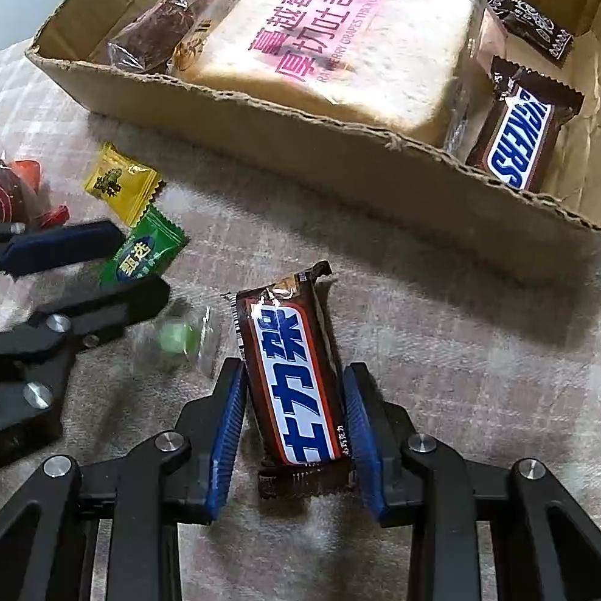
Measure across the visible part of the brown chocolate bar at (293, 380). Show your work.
Actual span ≈ 2.7 cm
Endpoints: (248, 385), (337, 376)
Span in pixels = √((337 − 248)² + (385 − 376)²) = 89 px
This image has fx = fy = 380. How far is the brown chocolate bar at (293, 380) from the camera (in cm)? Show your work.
Depth = focal length × actual span / span in pixels = 380 × 2.7 / 89 = 11.5 cm
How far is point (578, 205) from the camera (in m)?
0.096
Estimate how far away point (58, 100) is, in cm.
20.3
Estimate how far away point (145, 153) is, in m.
0.170
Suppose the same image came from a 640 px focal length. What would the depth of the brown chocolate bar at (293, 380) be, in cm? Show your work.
Depth = focal length × actual span / span in pixels = 640 × 2.7 / 89 = 19.4 cm
